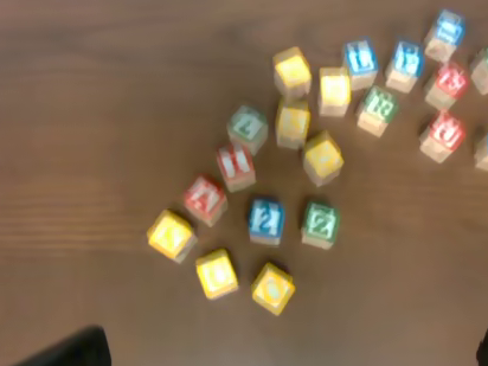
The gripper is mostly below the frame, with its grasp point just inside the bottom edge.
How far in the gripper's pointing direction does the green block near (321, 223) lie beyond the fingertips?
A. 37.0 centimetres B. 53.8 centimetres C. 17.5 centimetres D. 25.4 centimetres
D
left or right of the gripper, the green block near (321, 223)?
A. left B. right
B
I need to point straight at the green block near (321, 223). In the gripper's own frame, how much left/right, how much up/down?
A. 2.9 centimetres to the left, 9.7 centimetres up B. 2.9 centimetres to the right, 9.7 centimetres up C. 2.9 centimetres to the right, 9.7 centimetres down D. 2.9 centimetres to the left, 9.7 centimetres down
C
